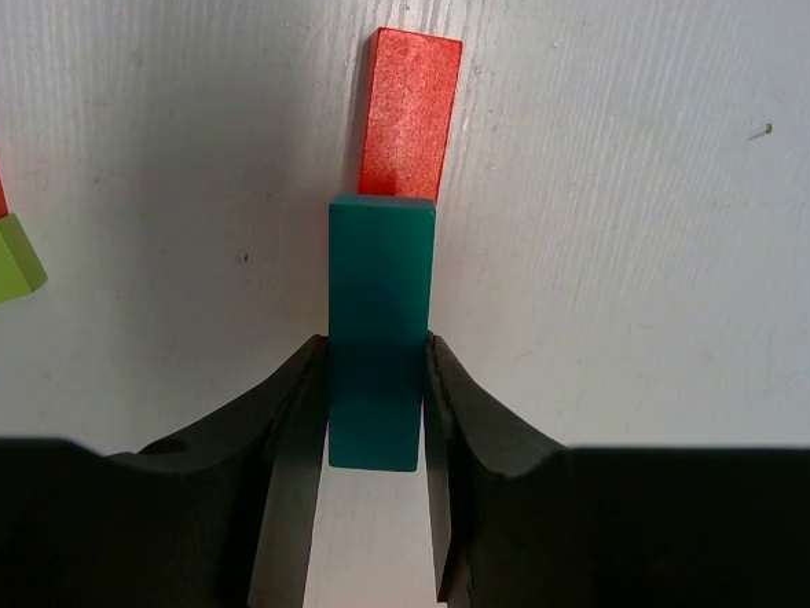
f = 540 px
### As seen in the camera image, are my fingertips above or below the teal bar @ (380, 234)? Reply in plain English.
In the camera image, the fingertips are below the teal bar @ (380, 234).

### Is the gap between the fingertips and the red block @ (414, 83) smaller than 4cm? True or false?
False.

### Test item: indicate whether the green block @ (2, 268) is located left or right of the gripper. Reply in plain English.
With the gripper as reference, the green block @ (2, 268) sits to the left.

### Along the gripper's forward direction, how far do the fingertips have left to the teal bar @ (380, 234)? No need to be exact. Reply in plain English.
For the fingertips to be even with the teal bar, the arm must advance 1cm.

